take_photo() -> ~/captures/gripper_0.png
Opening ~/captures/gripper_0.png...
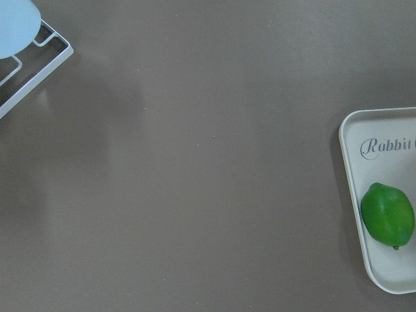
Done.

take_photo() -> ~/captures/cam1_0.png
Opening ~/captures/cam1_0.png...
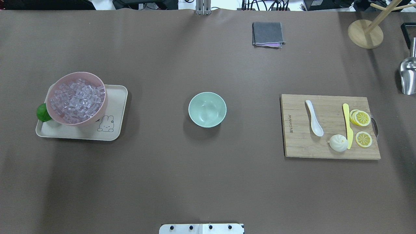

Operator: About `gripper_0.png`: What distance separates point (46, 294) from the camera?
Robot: 12.5 inches
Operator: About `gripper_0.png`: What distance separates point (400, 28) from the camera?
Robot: 17.1 inches
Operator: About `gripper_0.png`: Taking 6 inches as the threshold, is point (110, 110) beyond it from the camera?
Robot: yes
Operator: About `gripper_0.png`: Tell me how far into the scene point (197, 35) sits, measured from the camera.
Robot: 15.7 inches
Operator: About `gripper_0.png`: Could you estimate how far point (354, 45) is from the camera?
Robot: 16.5 inches
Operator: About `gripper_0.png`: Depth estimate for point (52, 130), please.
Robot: 14.0 inches
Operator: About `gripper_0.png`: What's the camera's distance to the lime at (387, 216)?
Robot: 12.6 inches
